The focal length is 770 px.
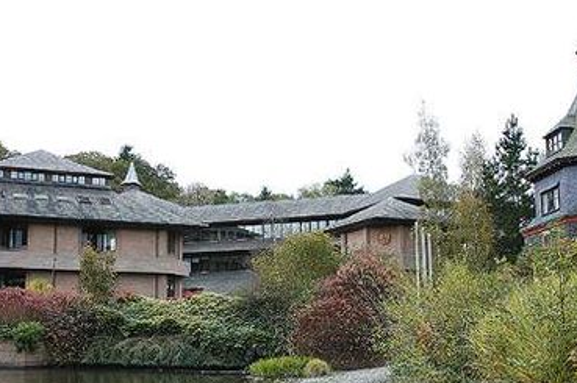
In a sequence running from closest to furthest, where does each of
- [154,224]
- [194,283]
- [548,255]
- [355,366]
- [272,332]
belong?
[548,255], [355,366], [272,332], [154,224], [194,283]

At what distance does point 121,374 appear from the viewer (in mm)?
27251

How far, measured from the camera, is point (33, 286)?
3525cm

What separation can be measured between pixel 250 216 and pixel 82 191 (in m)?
14.8

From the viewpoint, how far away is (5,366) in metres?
30.2

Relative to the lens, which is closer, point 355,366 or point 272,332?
point 355,366

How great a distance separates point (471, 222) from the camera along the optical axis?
3263 cm

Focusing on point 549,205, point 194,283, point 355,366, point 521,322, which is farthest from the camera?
point 194,283

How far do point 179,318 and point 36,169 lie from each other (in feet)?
56.1

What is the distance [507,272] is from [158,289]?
3119 centimetres

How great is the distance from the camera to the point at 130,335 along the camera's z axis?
104 ft

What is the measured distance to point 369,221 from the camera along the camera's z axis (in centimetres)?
4258

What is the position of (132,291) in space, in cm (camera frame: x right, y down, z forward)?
(-843, 540, 4061)

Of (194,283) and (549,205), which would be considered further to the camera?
(194,283)

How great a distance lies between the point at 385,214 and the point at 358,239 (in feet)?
10.4

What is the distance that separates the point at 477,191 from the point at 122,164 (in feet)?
122

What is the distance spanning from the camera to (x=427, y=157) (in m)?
35.6

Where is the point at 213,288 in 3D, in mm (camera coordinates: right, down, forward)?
(-4809, 6211, 48550)

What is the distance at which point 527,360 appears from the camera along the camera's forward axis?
7534 mm

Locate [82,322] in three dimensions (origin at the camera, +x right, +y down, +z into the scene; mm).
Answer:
(-8671, 5515, 31417)

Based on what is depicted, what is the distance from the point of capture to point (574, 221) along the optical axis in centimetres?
3205

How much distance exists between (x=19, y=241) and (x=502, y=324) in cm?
3548

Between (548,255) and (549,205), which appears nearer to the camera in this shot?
(548,255)
